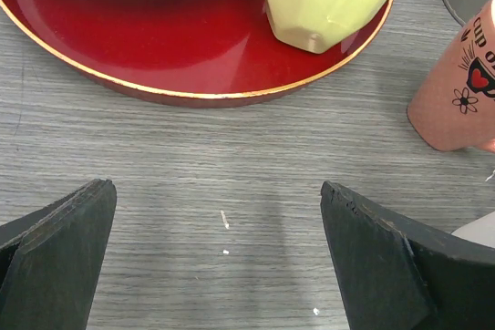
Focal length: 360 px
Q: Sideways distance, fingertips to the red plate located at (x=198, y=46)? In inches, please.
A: Around 0.6 inches left.
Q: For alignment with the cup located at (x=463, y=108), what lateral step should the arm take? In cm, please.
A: 13.6 centimeters right.
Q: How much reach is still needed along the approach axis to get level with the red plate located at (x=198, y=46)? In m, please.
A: Around 0.129 meters to go.
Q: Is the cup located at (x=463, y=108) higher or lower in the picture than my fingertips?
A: The cup located at (x=463, y=108) is higher in the picture.
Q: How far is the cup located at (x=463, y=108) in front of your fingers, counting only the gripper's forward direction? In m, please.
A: Estimated 0.060 meters.
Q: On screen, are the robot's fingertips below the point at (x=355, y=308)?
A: No.
